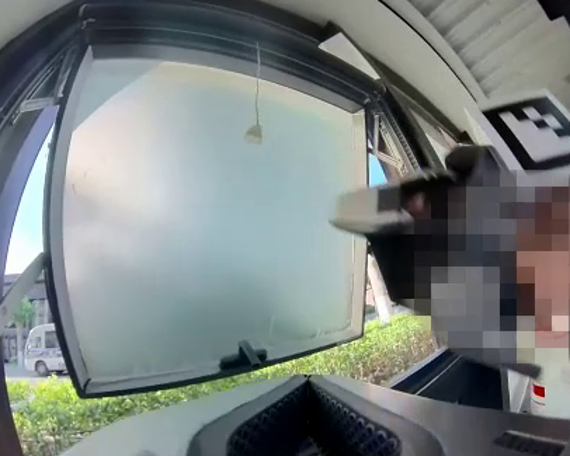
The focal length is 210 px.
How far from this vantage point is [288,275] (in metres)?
0.543

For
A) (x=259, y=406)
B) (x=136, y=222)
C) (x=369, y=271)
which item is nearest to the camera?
(x=259, y=406)

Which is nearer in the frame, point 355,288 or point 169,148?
point 169,148

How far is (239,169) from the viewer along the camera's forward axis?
51.7 cm

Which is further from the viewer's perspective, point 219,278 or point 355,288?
point 355,288

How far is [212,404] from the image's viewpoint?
0.058 meters

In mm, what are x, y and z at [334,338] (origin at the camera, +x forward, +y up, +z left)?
(570, -334, -150)

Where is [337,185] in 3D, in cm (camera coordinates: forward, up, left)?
(63.7, 13.1, -15.7)

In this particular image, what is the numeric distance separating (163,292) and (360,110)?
0.779 meters

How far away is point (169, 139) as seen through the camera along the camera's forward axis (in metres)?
0.452

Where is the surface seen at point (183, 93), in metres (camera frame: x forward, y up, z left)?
(0.471, 0.335, 0.246)

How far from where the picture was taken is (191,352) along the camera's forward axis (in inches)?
16.34

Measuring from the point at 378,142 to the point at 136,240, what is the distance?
2.287ft

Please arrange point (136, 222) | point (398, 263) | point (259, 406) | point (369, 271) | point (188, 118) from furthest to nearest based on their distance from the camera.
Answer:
point (369, 271)
point (188, 118)
point (136, 222)
point (398, 263)
point (259, 406)

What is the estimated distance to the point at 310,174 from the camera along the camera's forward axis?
0.601 metres

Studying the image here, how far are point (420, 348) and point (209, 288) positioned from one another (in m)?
2.138

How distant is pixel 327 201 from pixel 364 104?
0.358m

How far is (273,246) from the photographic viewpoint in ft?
1.753

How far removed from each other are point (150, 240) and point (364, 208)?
1.426 ft

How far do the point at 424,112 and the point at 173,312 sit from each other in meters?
2.027

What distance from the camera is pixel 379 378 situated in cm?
141.4

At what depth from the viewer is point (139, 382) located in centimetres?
34.4
